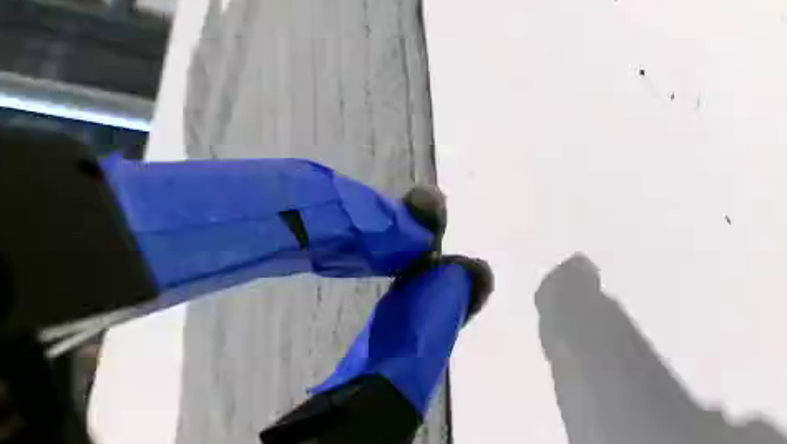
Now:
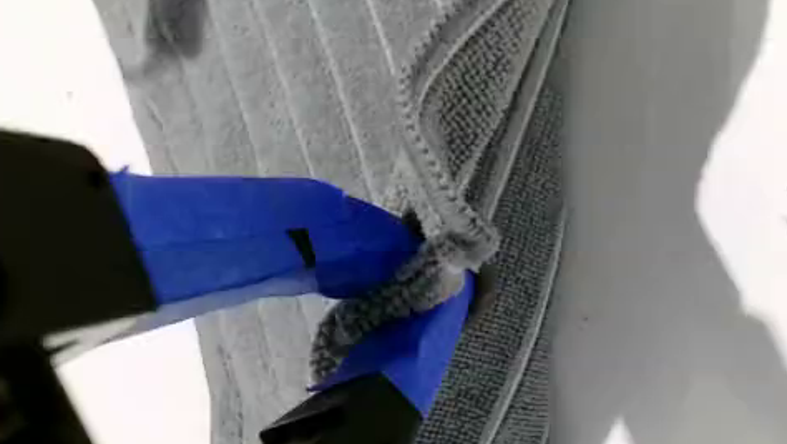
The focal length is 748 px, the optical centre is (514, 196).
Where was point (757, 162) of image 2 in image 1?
out of view
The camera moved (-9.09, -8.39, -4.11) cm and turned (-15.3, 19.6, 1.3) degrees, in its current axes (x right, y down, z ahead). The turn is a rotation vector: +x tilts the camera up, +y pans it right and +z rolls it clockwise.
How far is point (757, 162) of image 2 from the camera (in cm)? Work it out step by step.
Same point in image 1: out of view, so can't triangulate
Estimated depth: about 17.2 cm
